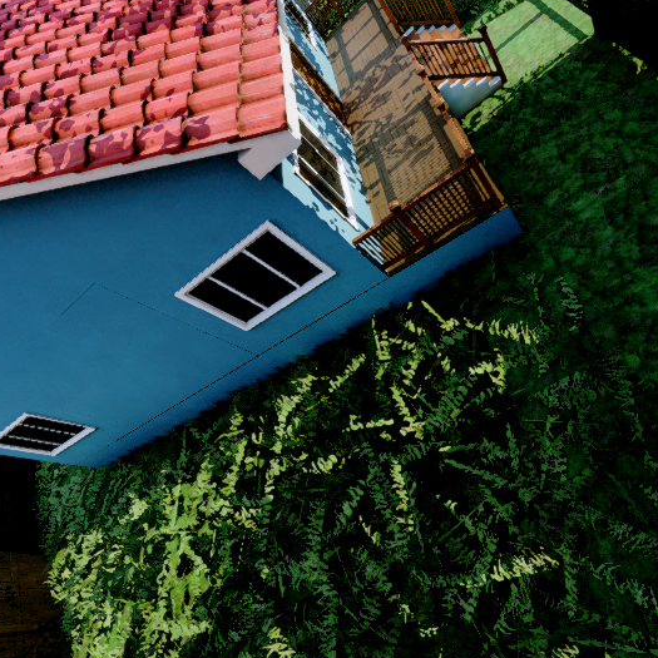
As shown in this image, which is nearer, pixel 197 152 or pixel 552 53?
pixel 197 152

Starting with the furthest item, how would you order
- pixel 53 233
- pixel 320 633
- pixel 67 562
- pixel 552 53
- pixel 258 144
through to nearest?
pixel 67 562 > pixel 552 53 > pixel 320 633 > pixel 53 233 > pixel 258 144

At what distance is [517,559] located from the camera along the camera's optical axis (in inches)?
184

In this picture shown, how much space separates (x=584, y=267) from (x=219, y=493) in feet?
23.8

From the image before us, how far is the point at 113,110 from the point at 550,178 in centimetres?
598

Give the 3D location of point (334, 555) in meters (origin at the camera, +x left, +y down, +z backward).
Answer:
(-0.09, 3.26, -5.96)

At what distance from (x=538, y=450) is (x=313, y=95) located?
738 cm

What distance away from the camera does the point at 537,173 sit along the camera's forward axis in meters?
6.13

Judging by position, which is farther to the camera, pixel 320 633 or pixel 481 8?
pixel 481 8

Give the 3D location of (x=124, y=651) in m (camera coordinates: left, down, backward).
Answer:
(3.88, 6.13, -8.17)

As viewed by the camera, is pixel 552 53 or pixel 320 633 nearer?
pixel 320 633

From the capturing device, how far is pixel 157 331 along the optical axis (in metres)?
6.79

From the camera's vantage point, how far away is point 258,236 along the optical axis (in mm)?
5348

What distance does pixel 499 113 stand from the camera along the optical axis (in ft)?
23.5

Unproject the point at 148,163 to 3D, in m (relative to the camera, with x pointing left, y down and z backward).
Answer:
(1.80, -1.67, -4.05)

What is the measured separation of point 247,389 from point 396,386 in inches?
145

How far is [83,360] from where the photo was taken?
7.23m

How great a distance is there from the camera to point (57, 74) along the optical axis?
5359 mm

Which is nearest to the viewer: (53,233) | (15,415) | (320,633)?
(53,233)

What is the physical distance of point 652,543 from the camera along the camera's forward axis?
3.70 meters

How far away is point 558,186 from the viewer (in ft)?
19.1

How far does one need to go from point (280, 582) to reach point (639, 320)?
6085 millimetres

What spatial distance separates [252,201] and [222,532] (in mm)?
5882
